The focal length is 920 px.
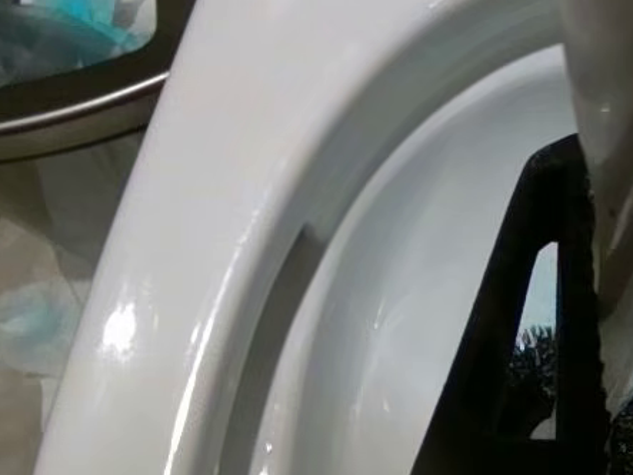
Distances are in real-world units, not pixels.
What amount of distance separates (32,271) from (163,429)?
514 millimetres

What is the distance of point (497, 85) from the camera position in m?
0.35

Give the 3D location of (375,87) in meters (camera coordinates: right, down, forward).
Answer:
(0.020, -0.049, 0.304)

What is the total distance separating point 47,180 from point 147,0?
141mm

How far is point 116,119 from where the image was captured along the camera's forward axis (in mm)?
465

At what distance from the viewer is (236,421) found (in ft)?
1.00

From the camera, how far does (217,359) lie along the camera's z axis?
0.28 meters

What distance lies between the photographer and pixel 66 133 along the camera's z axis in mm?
466

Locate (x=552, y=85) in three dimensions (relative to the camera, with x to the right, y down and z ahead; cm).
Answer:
(9.4, -6.2, 35.8)

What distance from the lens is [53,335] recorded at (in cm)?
74.8

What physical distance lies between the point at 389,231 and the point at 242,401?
98 mm

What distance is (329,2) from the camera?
1.004ft

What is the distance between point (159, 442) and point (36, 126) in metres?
0.23

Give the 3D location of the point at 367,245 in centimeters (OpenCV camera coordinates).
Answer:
(2.1, 0.3, 36.6)

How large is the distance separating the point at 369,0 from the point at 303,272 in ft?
0.32

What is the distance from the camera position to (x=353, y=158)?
0.32 m

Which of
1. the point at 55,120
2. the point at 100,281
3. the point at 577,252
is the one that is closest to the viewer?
the point at 577,252

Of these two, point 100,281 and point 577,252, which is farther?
point 100,281

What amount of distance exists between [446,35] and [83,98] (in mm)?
207

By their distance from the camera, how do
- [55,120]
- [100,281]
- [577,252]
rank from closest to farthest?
[577,252] → [100,281] → [55,120]

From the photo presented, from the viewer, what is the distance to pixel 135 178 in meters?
0.30
